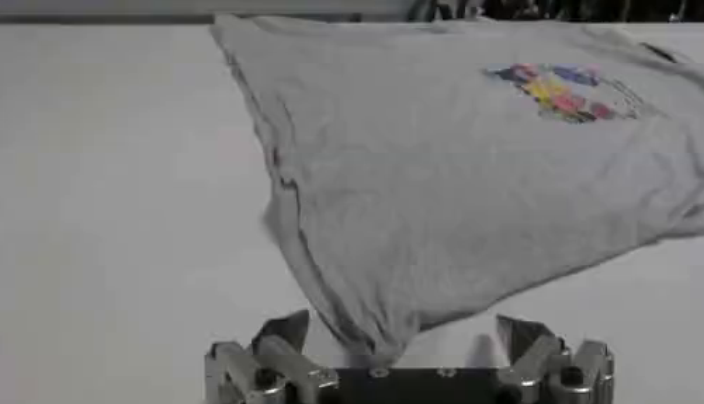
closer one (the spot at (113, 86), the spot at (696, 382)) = spot at (696, 382)
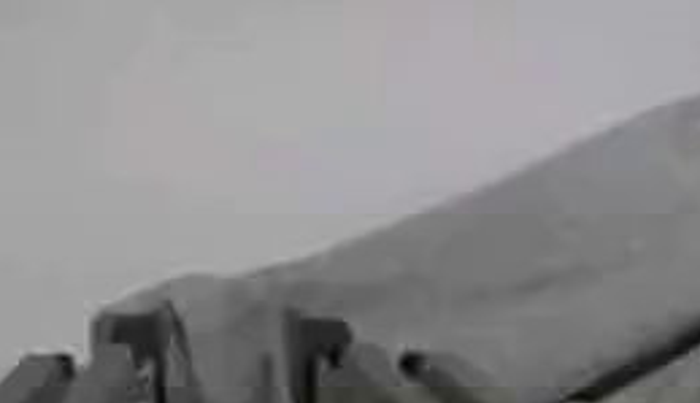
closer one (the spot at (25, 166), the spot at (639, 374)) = spot at (639, 374)
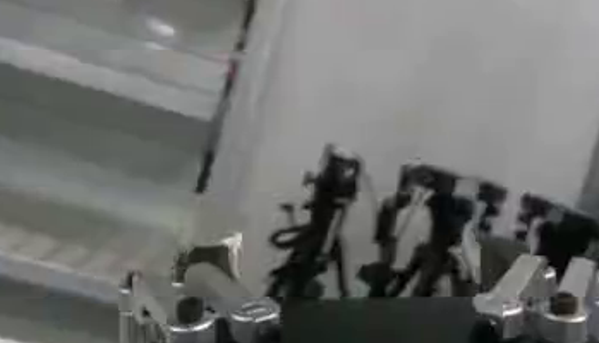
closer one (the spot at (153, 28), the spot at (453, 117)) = spot at (153, 28)
